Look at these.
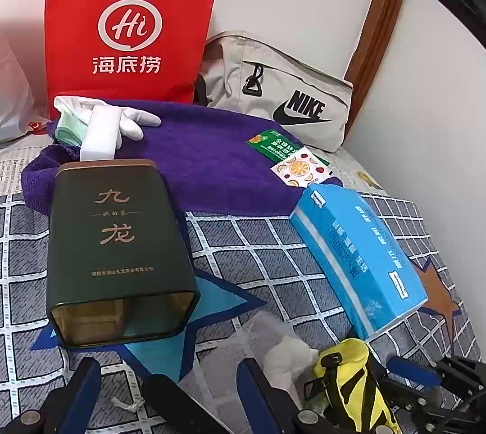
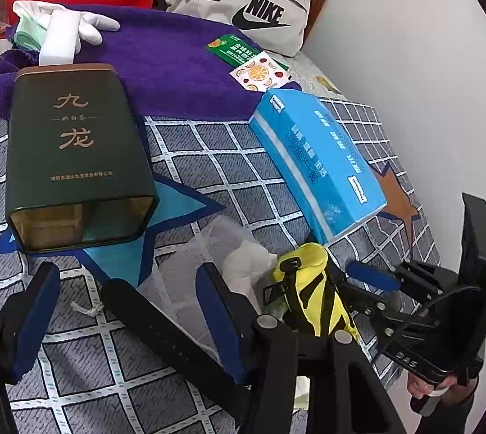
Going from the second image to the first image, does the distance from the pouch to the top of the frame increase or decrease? increase
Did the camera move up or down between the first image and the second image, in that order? down
